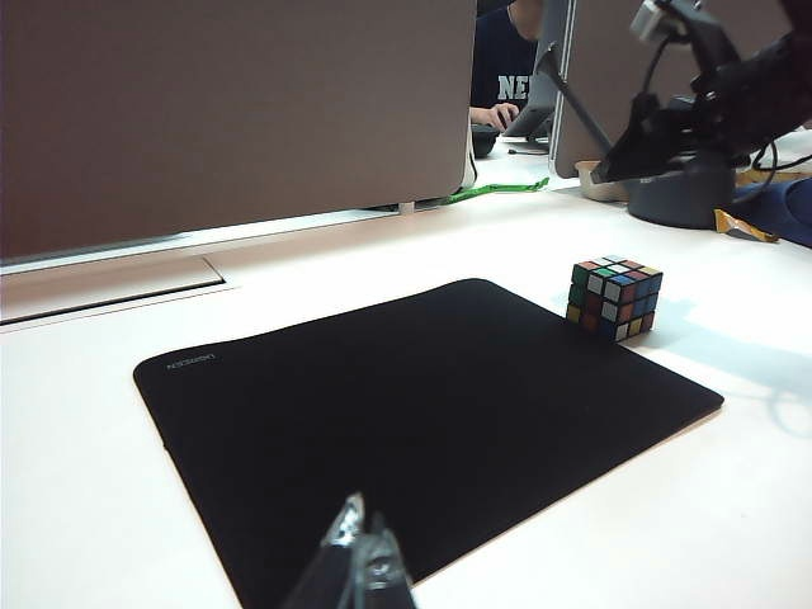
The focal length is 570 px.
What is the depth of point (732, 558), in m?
0.304
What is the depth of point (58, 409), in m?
0.408
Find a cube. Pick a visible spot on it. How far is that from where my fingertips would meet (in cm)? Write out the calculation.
Where the fingertips would meet: at (360, 536), depth ≈ 9.5 cm
Cube: at (613, 291), depth ≈ 50.6 cm
Forward = object depth - fingertip depth = 50.6 - 9.5 = 41.1 cm
Right of the fingertips ≈ 18.2 cm
Down from the fingertips ≈ -5.1 cm
Straight-line distance = √(forward² + right² + down²) = √(41.1² + 18.2² + (-5.1)²) = 45.2 cm
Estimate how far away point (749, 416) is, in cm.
42.2
